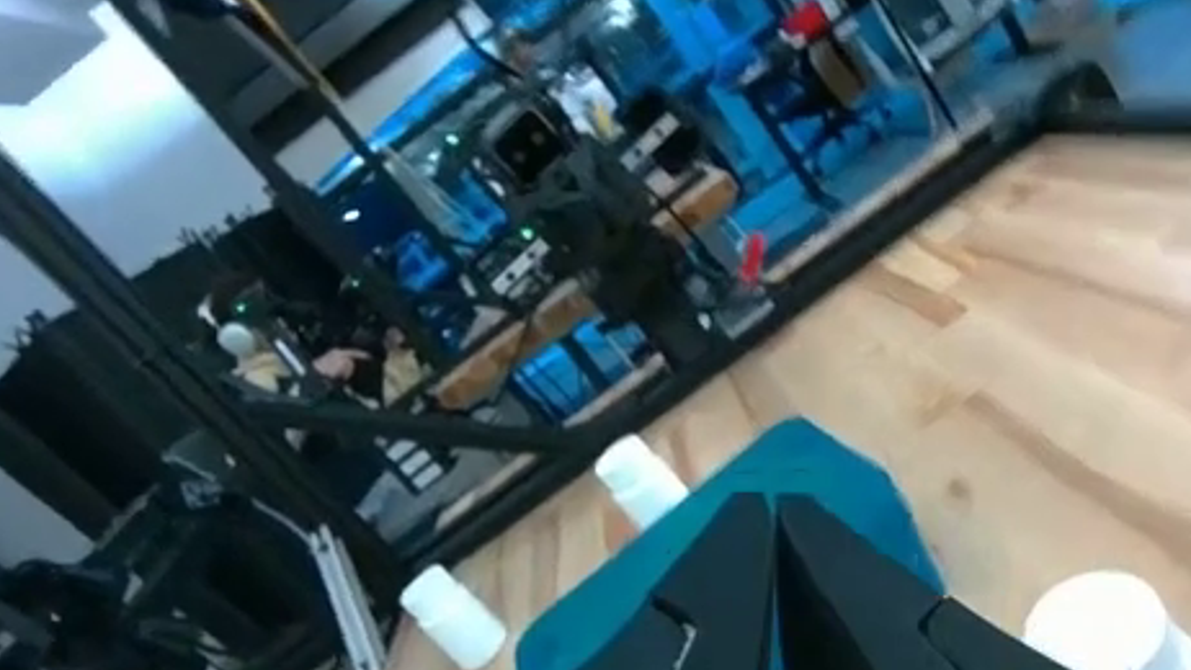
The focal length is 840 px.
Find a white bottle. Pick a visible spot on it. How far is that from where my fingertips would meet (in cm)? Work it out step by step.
Where the fingertips would meet: at (789, 540), depth ≈ 10.9 cm
White bottle: at (640, 478), depth ≈ 53.5 cm
Ahead = object depth - fingertip depth = 53.5 - 10.9 = 42.6 cm
Right of the fingertips ≈ -5.3 cm
Down from the fingertips ≈ 3.3 cm
Straight-line distance = sqrt(ahead^2 + right^2 + down^2) = sqrt(42.6^2 + (-5.3)^2 + 3.3^2) = 43.1 cm
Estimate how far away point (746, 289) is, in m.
0.779
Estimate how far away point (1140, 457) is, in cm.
35.3
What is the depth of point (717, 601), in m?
0.073
